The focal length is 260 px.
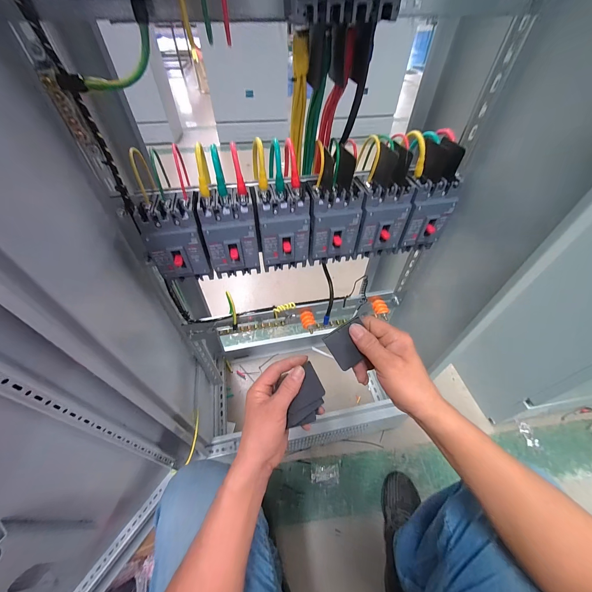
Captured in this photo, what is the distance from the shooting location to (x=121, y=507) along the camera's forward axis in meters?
0.465

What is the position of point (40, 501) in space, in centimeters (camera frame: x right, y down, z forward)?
(-34.1, 27.4, 33.4)

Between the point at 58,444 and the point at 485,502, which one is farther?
the point at 58,444

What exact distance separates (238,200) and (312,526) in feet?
2.771

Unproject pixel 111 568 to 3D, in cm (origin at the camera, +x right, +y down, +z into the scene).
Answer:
(-34.6, 51.1, 47.0)

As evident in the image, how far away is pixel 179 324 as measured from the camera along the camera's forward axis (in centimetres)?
61.4

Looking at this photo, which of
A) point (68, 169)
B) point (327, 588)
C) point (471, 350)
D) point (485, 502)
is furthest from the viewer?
point (471, 350)

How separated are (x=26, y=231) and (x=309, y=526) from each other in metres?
0.880

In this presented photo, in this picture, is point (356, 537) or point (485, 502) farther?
point (356, 537)

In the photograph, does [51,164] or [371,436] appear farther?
[371,436]

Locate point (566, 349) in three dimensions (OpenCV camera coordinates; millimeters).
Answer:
(688, 136, 669)

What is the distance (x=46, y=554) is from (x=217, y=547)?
0.254m

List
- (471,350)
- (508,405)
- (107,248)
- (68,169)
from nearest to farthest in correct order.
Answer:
1. (68,169)
2. (107,248)
3. (508,405)
4. (471,350)

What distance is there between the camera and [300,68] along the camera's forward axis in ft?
0.930

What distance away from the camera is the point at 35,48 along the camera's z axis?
0.260 m

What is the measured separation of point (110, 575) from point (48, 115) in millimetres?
755

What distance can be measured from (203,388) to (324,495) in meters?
0.469

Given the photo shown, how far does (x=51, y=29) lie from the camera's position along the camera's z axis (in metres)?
0.341

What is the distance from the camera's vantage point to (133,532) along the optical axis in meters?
0.494

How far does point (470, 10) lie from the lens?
0.417 m

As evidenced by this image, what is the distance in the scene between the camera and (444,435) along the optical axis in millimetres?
296

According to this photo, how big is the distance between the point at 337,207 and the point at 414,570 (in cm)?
73.3

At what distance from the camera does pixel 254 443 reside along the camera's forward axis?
0.316 meters
